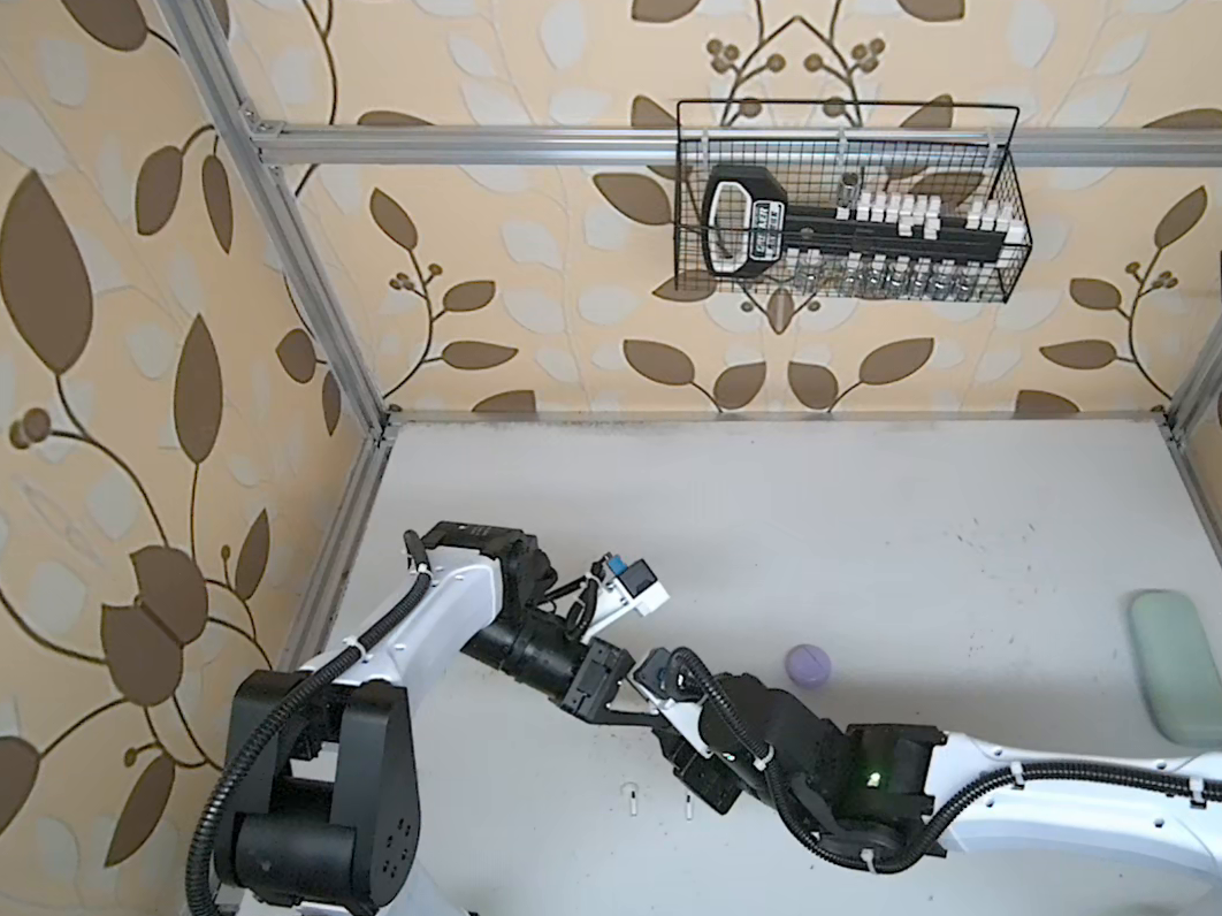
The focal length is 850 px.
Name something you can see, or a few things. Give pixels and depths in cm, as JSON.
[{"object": "purple earbud charging case", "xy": [807, 665], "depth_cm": 96.7}, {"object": "green glasses case", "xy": [1185, 688], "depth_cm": 93.9}]
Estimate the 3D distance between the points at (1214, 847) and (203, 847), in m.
0.505
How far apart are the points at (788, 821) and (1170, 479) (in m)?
0.855
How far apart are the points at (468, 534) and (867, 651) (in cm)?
50.5
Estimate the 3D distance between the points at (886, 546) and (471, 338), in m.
0.628
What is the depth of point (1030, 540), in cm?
109.0
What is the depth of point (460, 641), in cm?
60.1
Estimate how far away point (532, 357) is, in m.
1.184
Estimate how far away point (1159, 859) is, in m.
0.460
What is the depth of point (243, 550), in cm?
96.2
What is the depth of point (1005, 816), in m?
0.505
